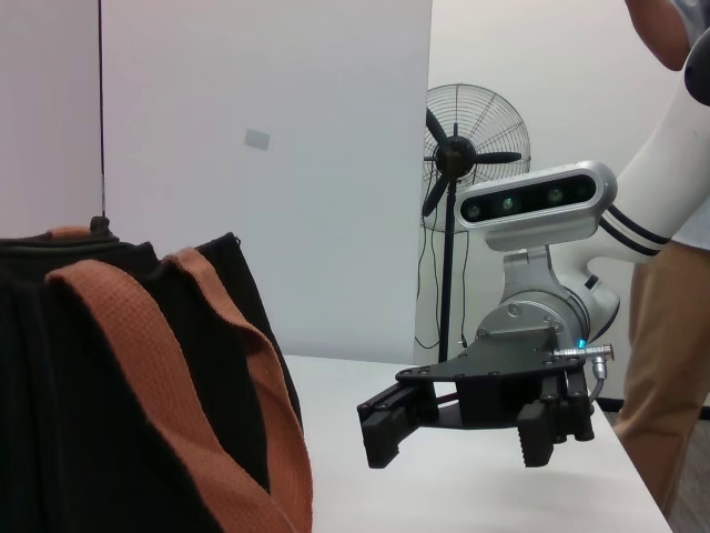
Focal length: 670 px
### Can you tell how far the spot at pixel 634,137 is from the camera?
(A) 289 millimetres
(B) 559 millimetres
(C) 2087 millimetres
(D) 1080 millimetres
C

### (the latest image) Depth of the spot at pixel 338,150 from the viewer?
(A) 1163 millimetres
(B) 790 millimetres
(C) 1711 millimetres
B

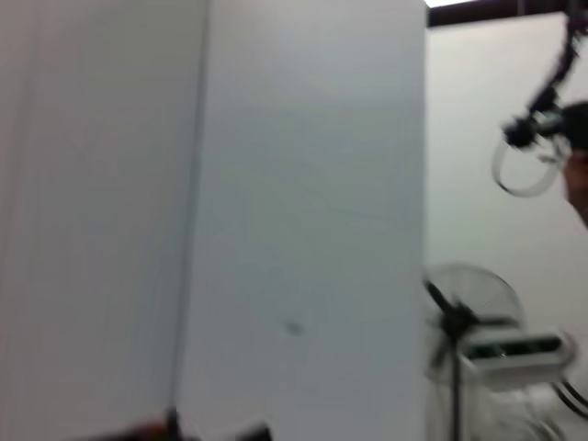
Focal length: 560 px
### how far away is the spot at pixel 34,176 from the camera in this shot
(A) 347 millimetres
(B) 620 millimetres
B

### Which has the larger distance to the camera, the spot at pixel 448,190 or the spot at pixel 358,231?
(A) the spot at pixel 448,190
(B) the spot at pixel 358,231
A

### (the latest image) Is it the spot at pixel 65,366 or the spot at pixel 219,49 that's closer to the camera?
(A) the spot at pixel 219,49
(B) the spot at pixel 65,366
B

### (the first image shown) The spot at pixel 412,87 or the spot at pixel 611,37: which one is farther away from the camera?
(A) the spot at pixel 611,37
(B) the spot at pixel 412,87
A

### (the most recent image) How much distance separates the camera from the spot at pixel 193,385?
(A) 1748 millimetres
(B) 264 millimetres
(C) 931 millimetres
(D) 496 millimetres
C

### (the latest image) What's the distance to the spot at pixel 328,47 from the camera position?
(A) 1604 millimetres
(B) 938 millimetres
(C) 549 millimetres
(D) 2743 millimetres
B

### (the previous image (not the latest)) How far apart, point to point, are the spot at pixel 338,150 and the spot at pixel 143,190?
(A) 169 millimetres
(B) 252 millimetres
B

